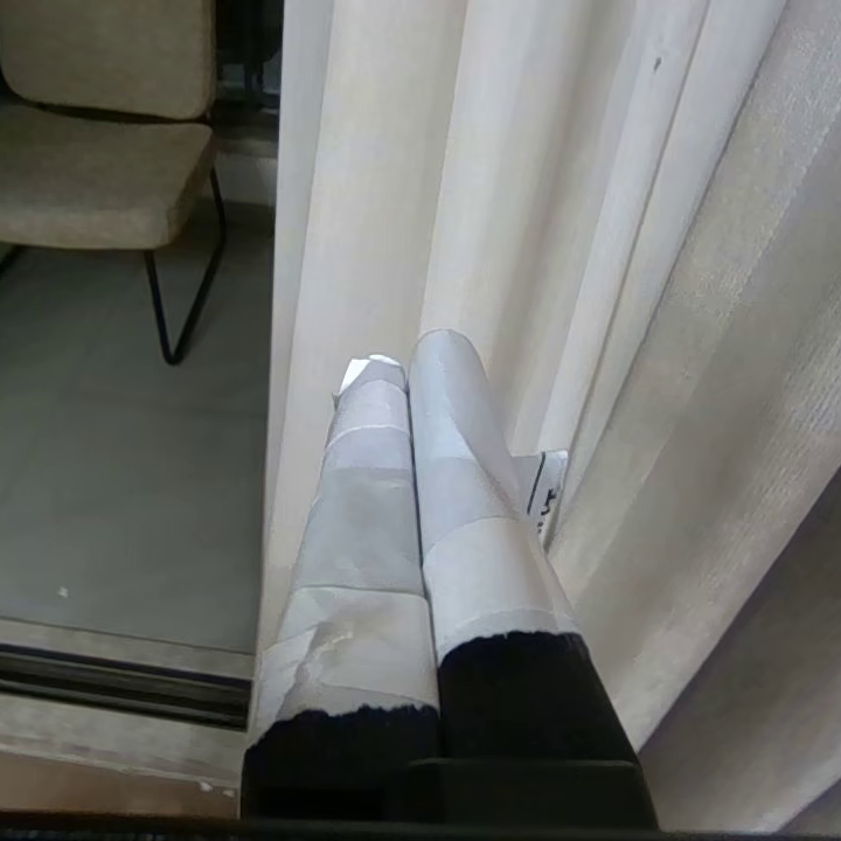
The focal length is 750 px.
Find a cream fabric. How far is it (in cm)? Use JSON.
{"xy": [95, 54], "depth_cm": 180.2}
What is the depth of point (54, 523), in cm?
146.4
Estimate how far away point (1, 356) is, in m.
1.775
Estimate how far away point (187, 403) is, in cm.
171.6
